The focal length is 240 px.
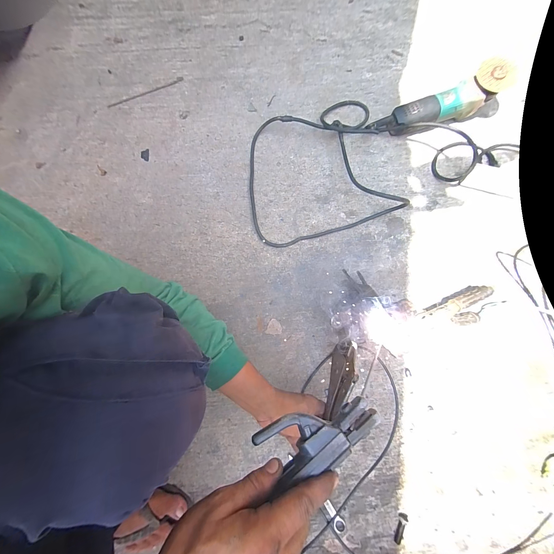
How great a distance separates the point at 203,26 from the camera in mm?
691

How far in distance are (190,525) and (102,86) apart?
948 millimetres

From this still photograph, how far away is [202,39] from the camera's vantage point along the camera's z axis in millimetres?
679

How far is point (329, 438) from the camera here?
0.745 ft

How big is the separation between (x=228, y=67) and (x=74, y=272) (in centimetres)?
73.8

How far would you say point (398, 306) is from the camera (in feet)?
1.725

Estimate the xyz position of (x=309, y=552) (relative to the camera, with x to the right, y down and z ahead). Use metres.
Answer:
(0.062, 0.527, 0.463)

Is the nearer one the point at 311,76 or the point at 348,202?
the point at 348,202

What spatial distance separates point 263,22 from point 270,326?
34.48 inches

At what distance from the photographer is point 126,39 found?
2.236ft

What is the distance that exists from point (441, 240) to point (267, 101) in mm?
576

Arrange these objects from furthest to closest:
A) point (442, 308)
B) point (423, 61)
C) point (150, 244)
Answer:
1. point (423, 61)
2. point (150, 244)
3. point (442, 308)

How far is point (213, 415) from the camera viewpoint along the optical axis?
49.9 cm

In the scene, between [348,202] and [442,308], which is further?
[348,202]

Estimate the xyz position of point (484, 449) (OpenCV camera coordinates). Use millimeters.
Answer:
(426, 355, 499)

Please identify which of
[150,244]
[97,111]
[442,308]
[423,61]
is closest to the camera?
[442,308]

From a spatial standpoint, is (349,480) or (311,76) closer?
(349,480)

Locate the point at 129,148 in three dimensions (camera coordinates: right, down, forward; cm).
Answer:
(-38.2, -33.1, 61.5)

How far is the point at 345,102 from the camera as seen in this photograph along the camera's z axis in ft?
2.101

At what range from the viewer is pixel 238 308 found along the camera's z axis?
537mm

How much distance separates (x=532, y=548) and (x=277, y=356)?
1.988 feet

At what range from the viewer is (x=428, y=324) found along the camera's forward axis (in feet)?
1.593

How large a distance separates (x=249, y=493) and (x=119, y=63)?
3.281ft
